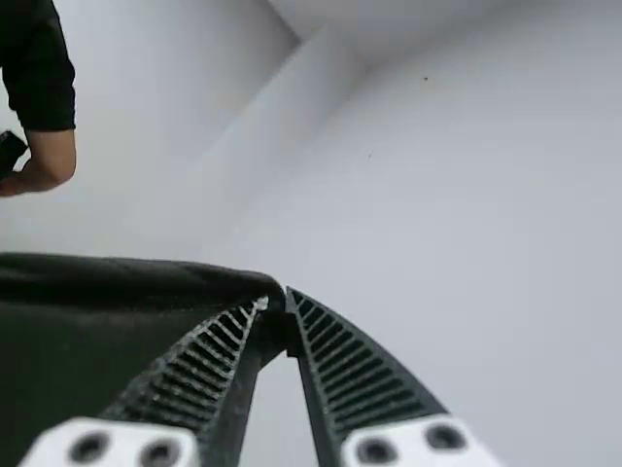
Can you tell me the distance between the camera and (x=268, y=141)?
143.1 centimetres

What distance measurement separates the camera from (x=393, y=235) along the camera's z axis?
0.79 meters

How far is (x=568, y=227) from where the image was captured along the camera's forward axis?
54.4 cm

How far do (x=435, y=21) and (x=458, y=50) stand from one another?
0.16 m

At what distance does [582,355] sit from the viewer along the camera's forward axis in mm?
432

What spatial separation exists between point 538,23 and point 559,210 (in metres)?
0.55

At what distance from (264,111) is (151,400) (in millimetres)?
1403

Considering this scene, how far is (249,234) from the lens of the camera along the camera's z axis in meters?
1.27

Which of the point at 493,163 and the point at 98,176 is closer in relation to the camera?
the point at 493,163

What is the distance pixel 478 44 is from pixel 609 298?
2.593ft

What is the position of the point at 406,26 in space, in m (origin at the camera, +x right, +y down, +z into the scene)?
(0.294, -0.584, 1.287)

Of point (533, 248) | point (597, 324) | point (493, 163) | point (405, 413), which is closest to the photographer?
point (405, 413)

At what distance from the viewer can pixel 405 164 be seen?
3.005 ft

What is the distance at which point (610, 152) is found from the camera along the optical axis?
1.875ft

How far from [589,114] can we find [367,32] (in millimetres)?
901

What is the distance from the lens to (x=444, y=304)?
1.974 feet

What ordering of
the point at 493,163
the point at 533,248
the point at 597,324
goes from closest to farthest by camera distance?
the point at 597,324 < the point at 533,248 < the point at 493,163

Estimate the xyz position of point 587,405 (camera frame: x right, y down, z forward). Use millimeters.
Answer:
(255, 160, 399)

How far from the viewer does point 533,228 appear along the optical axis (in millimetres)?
582

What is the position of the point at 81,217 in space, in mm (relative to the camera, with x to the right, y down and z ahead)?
(-697, -33, 1376)

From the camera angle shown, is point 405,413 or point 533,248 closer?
point 405,413

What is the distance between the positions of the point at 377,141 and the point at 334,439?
1047 mm

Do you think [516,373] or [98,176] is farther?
[98,176]
